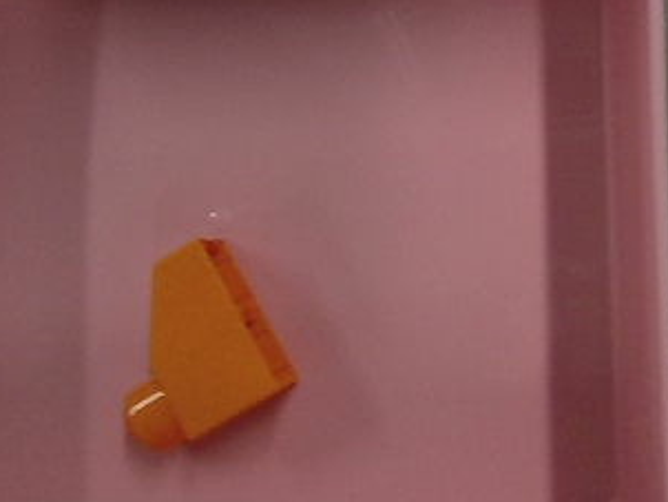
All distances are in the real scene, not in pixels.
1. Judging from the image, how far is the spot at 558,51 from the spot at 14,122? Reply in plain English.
22.3 cm
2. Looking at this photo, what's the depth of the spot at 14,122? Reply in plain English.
Estimated at 42.8 cm.
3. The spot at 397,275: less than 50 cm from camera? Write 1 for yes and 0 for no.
1
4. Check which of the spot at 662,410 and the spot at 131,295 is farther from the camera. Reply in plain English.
The spot at 131,295, by depth.
